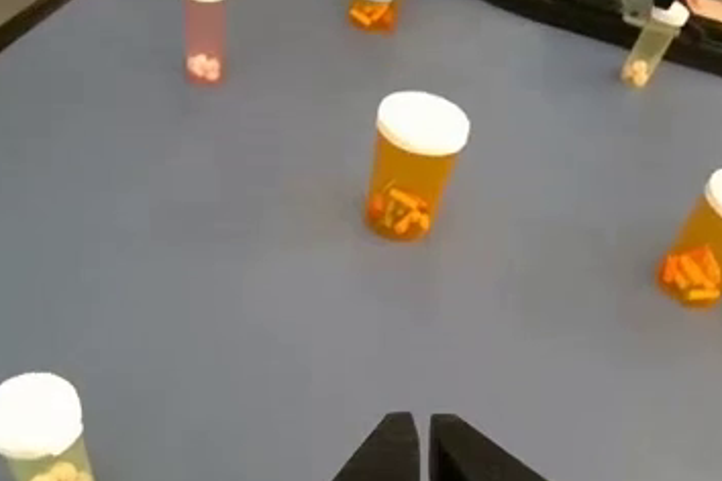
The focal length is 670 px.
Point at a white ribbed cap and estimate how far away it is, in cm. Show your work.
Location: (425, 125)
Endpoints: (377, 112), (468, 135)
Size in the image = sqrt((468 - 377)**2 + (135 - 112)**2) = 94 px
Actual size ~ 4.5 cm
Distance from the camera = focal length * actual size / size in the image = 670 * 4.5 / 94 = 32.1 cm
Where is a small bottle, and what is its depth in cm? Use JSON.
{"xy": [202, 51], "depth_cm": 40.8}
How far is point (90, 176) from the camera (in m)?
0.345
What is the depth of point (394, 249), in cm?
35.3
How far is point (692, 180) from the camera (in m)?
0.453
